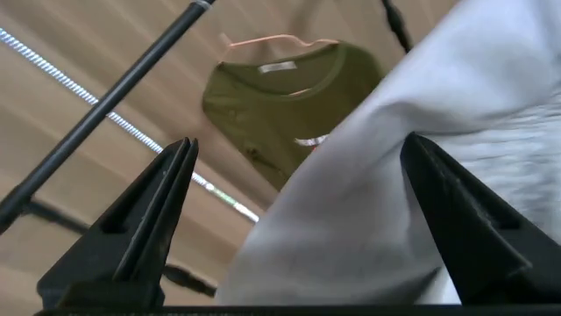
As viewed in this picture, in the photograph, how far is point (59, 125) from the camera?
58.9 centimetres

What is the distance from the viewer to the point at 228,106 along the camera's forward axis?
59.7 cm

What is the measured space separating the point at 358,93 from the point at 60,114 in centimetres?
58.6

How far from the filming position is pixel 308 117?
21.12 inches

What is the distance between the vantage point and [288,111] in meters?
0.545

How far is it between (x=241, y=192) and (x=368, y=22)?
0.646m

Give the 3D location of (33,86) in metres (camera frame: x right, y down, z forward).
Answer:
(-0.464, -0.134, 0.545)

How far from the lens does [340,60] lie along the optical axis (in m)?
0.413

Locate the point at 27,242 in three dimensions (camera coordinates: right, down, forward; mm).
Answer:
(-532, 183, 607)

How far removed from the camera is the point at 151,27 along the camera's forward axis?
2.020 feet

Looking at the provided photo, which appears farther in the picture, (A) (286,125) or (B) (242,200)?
(B) (242,200)

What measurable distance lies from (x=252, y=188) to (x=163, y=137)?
0.926 feet

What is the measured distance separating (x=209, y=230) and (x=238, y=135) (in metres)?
0.354

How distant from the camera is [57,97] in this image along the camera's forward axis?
56.7 centimetres

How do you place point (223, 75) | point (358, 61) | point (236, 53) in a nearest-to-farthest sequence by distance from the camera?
point (358, 61), point (223, 75), point (236, 53)

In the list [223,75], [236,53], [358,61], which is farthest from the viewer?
[236,53]

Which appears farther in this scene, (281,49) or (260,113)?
(281,49)

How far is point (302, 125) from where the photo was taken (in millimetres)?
565

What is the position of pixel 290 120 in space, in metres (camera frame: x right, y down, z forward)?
(0.026, -0.072, 0.565)

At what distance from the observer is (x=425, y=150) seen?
5.20 inches

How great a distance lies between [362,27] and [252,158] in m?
0.535

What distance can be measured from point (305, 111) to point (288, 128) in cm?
7.3

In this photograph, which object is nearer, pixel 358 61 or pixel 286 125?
pixel 358 61
